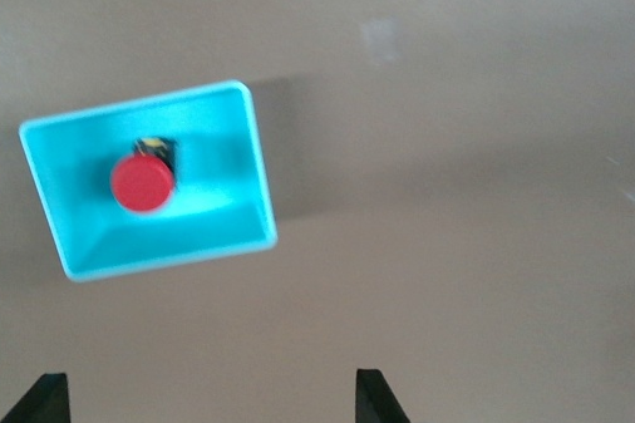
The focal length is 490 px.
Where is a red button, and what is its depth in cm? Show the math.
Position in the image: (143, 183)
Edges: (111, 183), (173, 183)
Apparent size = 173 − 111 = 62 px
Real size ≈ 3.8 cm
Depth = focal length × real size / apparent size = 490 × 3.8 / 62 = 30.0 cm
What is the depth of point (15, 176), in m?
0.375
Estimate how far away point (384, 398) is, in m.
0.129
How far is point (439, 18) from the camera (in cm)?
34.6
